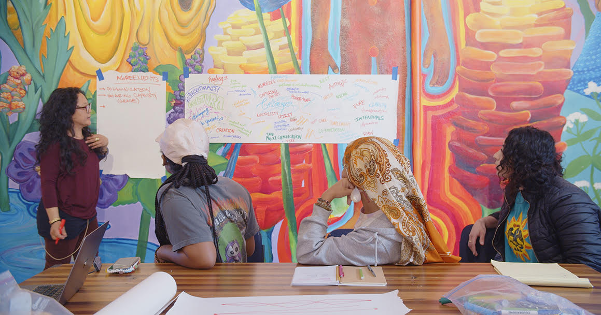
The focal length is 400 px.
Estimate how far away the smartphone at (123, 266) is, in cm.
150.4
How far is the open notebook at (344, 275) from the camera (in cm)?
141.2
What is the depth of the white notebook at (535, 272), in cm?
140.3
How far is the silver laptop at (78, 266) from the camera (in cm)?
127.7
